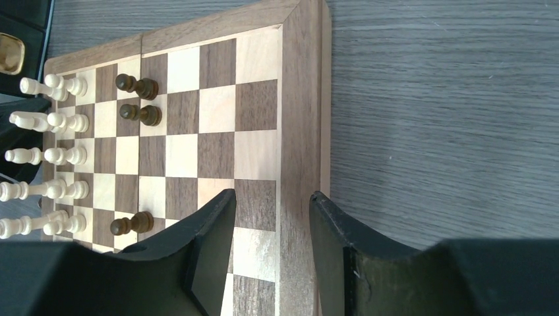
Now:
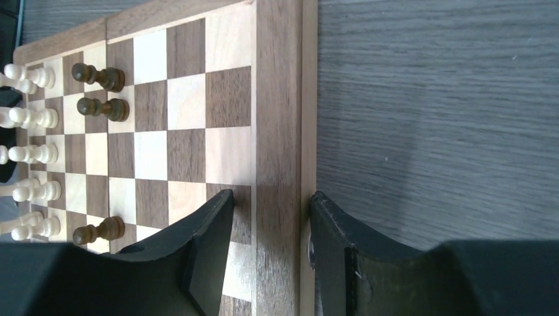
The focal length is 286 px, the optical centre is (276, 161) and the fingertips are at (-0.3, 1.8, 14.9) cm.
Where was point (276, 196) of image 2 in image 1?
[298, 189]
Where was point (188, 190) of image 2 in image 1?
[217, 186]
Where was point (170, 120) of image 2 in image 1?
[201, 124]
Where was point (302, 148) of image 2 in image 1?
[321, 148]
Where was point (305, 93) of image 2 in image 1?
[323, 103]
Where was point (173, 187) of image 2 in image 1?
[203, 184]
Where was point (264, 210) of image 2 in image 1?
[288, 200]
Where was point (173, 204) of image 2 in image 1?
[202, 199]
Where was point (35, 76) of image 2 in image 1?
[71, 85]
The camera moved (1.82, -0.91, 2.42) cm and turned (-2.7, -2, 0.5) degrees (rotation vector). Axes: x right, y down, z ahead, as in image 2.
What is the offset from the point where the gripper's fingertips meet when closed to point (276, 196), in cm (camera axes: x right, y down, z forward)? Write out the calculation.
Same point in image 1: (298, 189)
Lens distortion: small
Corrected for the turn = (298, 189) rotated by (2.7, 2, -0.5) degrees = (308, 175)
Disparity in x = 308 - 276 = 32 px
Pixels from centre = 308 - 276 = 32 px
Depth = (focal length * move right - pixels from centre * move ahead) / disparity = (286 * 1.82 - 32 * 2.42) / 32 = (520.52 - 77.44) / 32 = 443.08 / 32 = 13.8 cm
Right of the camera = (x - centre x) * depth / focal length = (276 - 276) * 13.8 / 286 = 0.0 cm
Down from the camera = (y - centre y) * depth / focal length = (196 - 161) * 13.8 / 286 = 1.7 cm
Offset = (right, down, depth) - fingertips = (0.0, 1.7, 13.8) - (-0.3, 1.8, 14.9) = (0.3, -0.1, -1.1) cm
Would the fingertips close on that exact spot? yes
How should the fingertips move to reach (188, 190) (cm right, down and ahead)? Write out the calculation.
Same point in image 1: (217, 186)
Lens distortion: small
Corrected for the turn = (217, 186) rotated by (2.7, 2, -0.5) degrees = (228, 173)
Disparity in x = 228 - 188 = 40 px
Pixels from centre = 228 - 276 = -48 px
Depth = (focal length * move right - pixels from centre * move ahead) / disparity = (286 * 1.82 - (-48) * 2.42) / 40 = (520.52 - (-116.16)) / 40 = 636.68 / 40 = 15.9 cm
Right of the camera = (x - centre x) * depth / focal length = (188 - 276) * 15.9 / 286 = -4.9 cm
Down from the camera = (y - centre y) * depth / focal length = (190 - 161) * 15.9 / 286 = 1.6 cm
Offset = (right, down, depth) - fingertips = (-4.9, 1.6, 15.9) - (-0.3, 1.8, 14.9) = (-4.6, -0.2, 1.0) cm
Would the fingertips close on that exact spot? maybe
